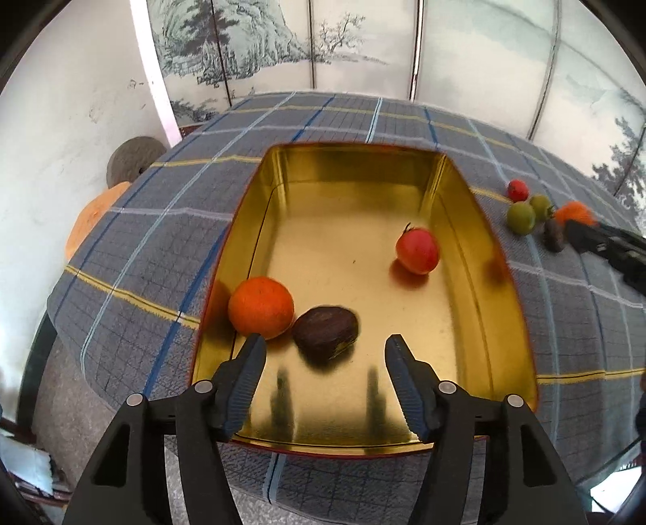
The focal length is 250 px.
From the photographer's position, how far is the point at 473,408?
0.060m

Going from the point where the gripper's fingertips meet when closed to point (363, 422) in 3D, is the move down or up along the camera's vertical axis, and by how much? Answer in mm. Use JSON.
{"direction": "down", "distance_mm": 52}

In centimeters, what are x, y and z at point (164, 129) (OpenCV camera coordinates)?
(-107.8, -96.9, 121.0)

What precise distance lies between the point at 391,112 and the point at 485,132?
21.1cm

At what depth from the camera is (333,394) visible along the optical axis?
5.34 inches

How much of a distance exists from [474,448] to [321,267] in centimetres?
17.2

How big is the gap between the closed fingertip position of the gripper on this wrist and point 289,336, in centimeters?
3.5

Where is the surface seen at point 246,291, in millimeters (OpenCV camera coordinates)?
(-45, 11, 139)

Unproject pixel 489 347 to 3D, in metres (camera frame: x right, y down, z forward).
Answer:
(0.115, 0.051, 0.138)

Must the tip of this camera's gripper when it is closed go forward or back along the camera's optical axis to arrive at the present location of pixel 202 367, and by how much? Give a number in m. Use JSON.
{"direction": "back", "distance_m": 0.025}

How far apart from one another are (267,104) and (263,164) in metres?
0.373

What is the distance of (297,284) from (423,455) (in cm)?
14.6

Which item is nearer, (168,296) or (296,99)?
(168,296)

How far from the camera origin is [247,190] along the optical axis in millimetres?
168

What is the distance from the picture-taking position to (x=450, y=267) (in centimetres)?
18.4

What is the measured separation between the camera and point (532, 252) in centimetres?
19.3

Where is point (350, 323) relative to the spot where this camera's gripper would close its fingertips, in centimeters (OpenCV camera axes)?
(1.5, -0.6, 0.7)

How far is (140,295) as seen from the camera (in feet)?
0.581

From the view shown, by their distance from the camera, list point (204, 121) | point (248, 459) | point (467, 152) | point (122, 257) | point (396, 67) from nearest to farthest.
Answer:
point (248, 459)
point (122, 257)
point (467, 152)
point (396, 67)
point (204, 121)

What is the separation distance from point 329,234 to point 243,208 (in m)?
0.076

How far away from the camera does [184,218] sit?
0.229 m

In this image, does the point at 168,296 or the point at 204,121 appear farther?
the point at 204,121

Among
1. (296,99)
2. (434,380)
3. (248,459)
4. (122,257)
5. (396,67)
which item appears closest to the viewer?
(434,380)

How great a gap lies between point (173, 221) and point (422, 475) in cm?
30.9

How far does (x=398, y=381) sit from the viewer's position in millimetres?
92

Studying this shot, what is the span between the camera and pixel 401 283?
0.583 ft
